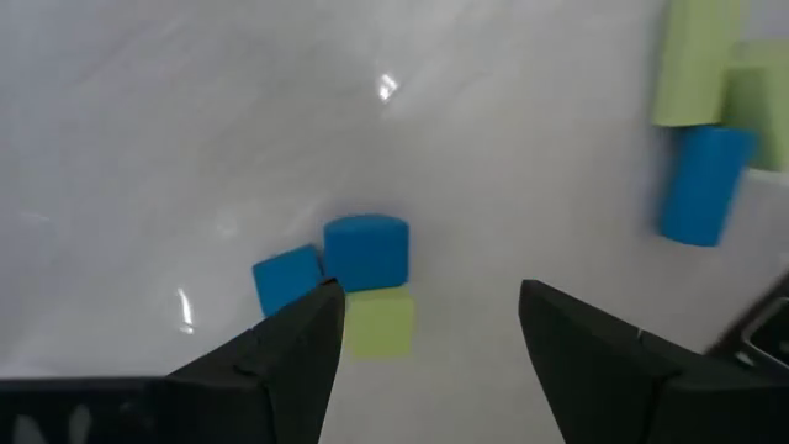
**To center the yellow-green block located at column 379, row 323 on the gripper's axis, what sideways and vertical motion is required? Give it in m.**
Left: 0.019m, down: 0.047m.

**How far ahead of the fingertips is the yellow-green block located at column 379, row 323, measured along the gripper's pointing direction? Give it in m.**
0.057m.

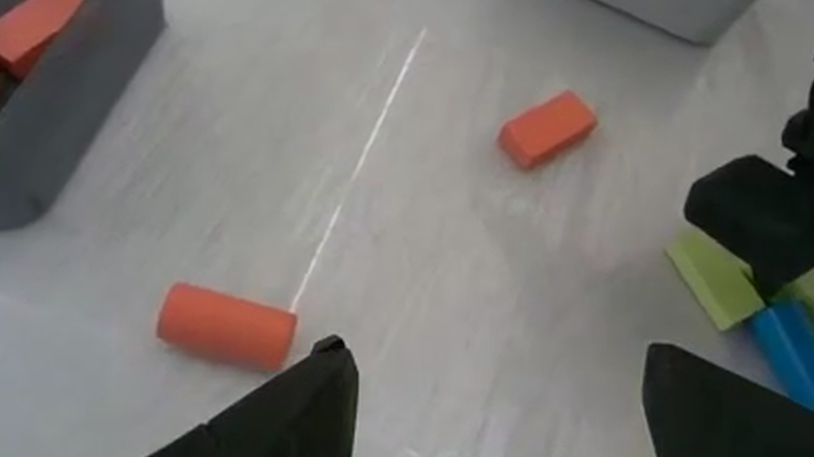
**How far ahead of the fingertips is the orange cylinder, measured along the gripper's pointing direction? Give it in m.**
0.180m.

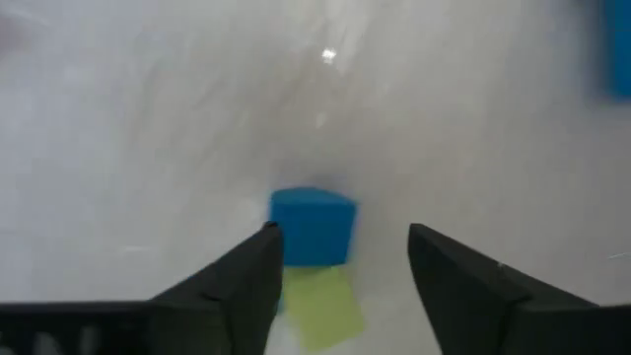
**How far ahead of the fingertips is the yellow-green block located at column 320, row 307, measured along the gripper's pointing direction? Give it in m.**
0.015m.

